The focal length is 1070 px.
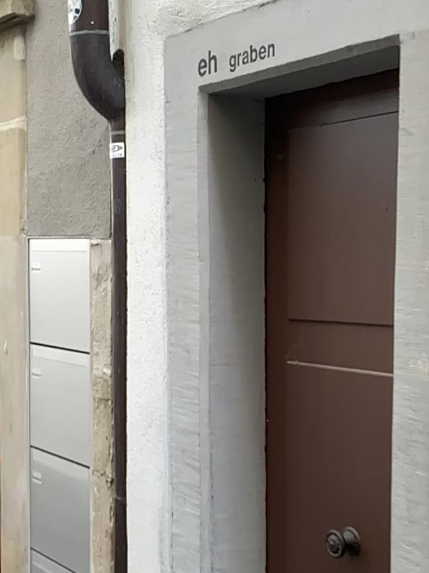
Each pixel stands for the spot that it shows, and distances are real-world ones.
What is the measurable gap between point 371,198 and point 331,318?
10.9 inches

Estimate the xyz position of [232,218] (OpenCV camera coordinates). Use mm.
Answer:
(39, -154, 2438)

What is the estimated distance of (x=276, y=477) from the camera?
8.20 ft

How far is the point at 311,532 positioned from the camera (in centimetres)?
237

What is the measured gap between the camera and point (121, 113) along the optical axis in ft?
8.68

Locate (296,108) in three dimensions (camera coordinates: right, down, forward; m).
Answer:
(0.18, -0.40, 2.42)

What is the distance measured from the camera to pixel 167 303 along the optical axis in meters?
2.47

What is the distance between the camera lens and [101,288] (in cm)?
279

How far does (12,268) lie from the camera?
3253mm

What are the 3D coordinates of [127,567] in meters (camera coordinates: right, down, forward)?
(-0.23, 0.73, 2.73)

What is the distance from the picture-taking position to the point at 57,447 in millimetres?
3096

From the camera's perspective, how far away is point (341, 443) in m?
2.27

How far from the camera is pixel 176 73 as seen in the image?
7.98 ft
